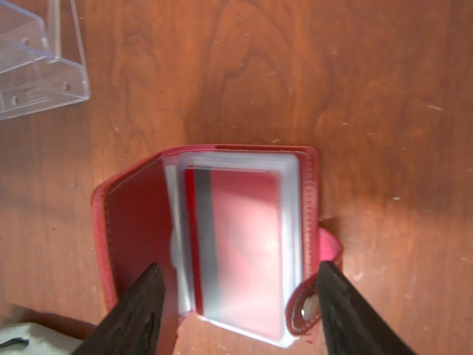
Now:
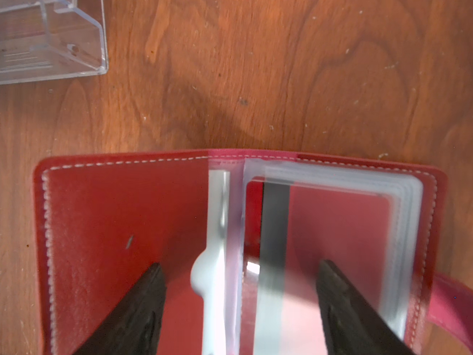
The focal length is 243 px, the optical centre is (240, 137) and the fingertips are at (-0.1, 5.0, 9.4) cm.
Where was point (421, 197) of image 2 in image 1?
[298, 171]
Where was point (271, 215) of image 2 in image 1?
[201, 193]
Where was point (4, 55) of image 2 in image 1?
[26, 94]
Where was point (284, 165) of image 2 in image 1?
[206, 155]
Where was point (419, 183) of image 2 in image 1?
[296, 160]
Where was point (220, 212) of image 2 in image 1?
[174, 197]
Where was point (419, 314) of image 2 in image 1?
[312, 262]
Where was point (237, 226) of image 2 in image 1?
[183, 206]
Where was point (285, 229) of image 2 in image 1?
[211, 204]
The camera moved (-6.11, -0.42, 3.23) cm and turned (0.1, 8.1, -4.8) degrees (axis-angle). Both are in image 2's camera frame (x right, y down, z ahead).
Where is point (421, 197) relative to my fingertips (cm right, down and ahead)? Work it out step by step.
Match in image 1: (298, 171)
Lens distortion: small
Without the rotation = (298, 171) rotated by (-0.1, -8.1, 4.8) degrees = (260, 174)
Parallax in x = 260 - 421 = -161 px
Pixels from centre = 260 - 240 = 20 px
Depth = (focal length × move right - pixels from centre × move ahead) / parallax = (243 × (-6.11) - 20 × 3.23) / (-161) = (-1484.73 - 64.6) / (-161) = -1549.33 / (-161) = 9.6 cm
Right of the camera ≈ 7.2 cm
Down from the camera ≈ 2.2 cm
From the fingertips = (right, down, depth) - fingertips = (7.2, 2.2, 9.6) - (-0.1, 5.0, 9.4) = (7.3, -2.8, 0.2) cm
If I closed now, would that point be between the fingertips? no
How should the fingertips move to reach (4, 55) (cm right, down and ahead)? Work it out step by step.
Match in image 1: (26, 94)
Lens distortion: small
Without the rotation = (26, 94) rotated by (-0.1, -8.1, 4.8) degrees = (-39, 66)
Parallax in x = -39 - 4 = -43 px
Pixels from centre = -39 - 240 = -279 px
Depth = (focal length × move right - pixels from centre × move ahead) / parallax = (243 × (-6.11) - (-279) × 3.23) / (-43) = (-1484.73 - (-901.17)) / (-43) = -583.56 / (-43) = 13.6 cm
Right of the camera ≈ -13.2 cm
Down from the camera ≈ -4.3 cm
From the fingertips = (right, down, depth) - fingertips = (-13.2, -4.3, 13.6) - (-0.1, 5.0, 9.4) = (-13.1, -9.3, 4.2) cm
If I closed now, would that point be between the fingertips? no
